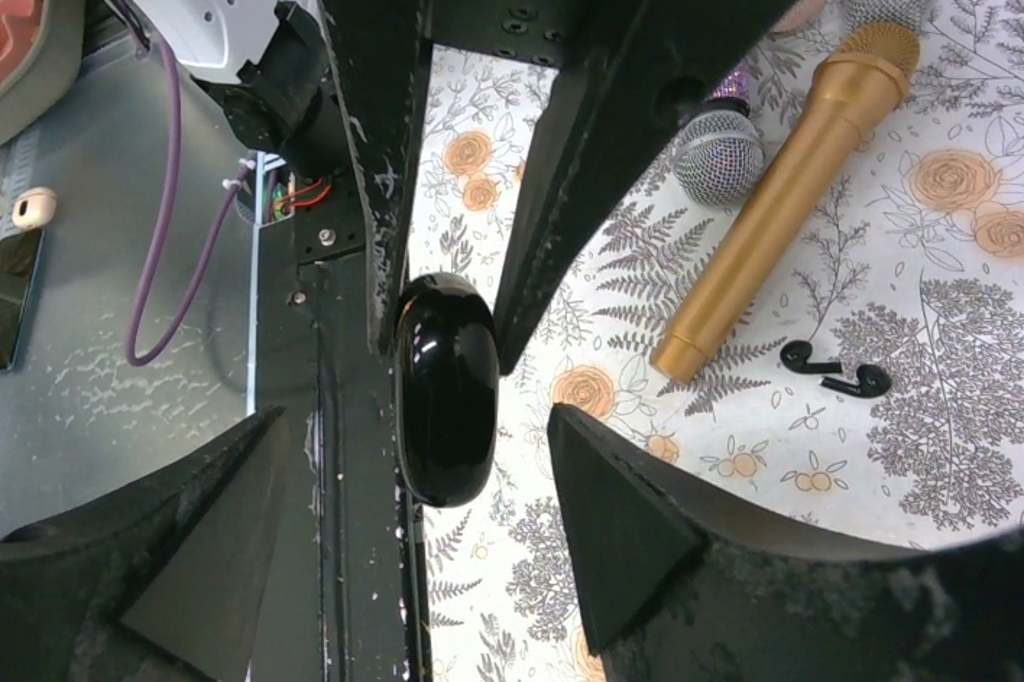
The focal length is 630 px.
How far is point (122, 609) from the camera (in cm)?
6.8
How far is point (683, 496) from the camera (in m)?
0.09
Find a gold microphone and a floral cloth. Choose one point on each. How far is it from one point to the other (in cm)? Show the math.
Gold microphone: pixel (861, 78), depth: about 34.4 cm
Floral cloth: pixel (900, 281), depth: about 34.3 cm
Gap in the image plane: about 11.5 cm
Depth gap = 34.4 - 34.3 = 0.1 cm
Total distance = sqrt(gap in the image plane^2 + depth gap^2) = sqrt(11.5^2 + 0.1^2) = 11.5 cm
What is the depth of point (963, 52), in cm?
36.6
